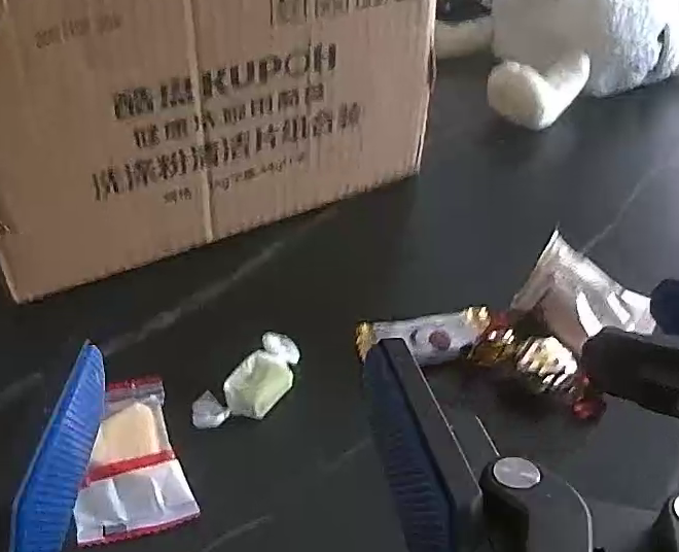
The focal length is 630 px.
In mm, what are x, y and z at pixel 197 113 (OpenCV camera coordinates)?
(-59, -68, 255)

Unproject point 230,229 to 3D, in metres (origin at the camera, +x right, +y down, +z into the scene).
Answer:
(-0.053, -0.023, 0.308)

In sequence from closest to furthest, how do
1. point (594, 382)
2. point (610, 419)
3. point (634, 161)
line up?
point (594, 382), point (610, 419), point (634, 161)

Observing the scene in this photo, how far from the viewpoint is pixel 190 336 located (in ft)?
0.872

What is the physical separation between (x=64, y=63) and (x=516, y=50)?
35.2 centimetres

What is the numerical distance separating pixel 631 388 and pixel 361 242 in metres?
0.183

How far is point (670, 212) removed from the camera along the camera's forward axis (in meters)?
0.340

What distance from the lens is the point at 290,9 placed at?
24.5 cm

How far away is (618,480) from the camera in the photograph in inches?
8.53

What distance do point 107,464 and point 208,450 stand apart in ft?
0.123

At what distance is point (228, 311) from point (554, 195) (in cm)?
19.6

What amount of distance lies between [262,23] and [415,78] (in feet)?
0.317

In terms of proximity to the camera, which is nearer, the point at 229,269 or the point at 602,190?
the point at 229,269

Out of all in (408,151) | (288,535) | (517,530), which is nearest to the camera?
(517,530)

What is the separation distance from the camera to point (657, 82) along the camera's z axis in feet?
1.557

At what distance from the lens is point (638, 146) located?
1.294 ft

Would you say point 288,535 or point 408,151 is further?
point 408,151

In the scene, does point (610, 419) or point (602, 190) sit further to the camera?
point (602, 190)

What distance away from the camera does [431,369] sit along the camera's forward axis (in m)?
0.257

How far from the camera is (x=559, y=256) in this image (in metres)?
0.269

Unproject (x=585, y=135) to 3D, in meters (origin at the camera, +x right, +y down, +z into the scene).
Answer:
(0.170, -0.089, 0.400)

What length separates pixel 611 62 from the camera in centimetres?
41.7

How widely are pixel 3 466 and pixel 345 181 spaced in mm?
266
